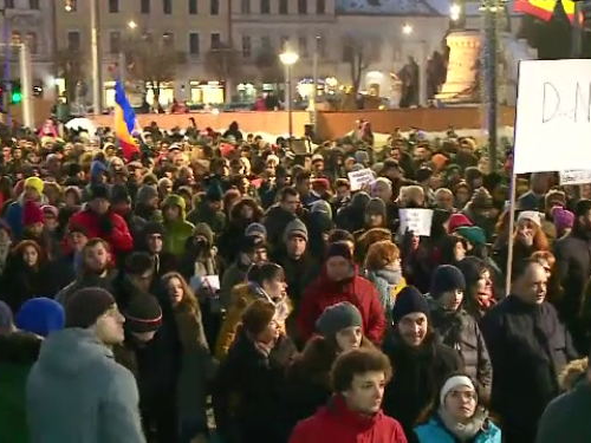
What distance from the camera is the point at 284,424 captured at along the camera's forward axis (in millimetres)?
5971

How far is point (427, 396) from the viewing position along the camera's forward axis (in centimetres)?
590

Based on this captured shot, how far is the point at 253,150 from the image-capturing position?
21.0 meters

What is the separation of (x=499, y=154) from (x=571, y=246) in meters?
10.0

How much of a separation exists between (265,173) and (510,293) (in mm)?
9471

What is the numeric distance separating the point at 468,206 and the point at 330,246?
13.0 feet

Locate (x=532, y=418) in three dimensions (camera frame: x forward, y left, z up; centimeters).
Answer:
(655, -137, -114)

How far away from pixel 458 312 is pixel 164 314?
188cm

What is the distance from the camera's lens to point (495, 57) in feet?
54.9

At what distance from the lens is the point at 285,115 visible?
39954 millimetres

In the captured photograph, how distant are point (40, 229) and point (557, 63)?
4916 millimetres

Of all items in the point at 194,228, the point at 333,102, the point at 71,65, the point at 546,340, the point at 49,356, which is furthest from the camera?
the point at 71,65

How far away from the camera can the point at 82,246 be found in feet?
30.2

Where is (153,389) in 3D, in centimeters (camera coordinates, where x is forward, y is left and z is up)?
(711, 89, -105)

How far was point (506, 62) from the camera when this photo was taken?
989 inches

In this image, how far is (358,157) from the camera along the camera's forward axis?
18.4 metres

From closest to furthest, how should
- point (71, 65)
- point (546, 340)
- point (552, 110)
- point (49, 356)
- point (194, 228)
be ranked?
1. point (49, 356)
2. point (546, 340)
3. point (552, 110)
4. point (194, 228)
5. point (71, 65)

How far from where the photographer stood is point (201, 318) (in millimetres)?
8117

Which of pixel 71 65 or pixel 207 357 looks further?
pixel 71 65

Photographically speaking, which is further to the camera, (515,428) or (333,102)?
(333,102)

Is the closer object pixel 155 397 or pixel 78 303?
pixel 78 303

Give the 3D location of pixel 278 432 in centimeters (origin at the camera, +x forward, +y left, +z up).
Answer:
(596, 9, -111)

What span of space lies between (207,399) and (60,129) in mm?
23326
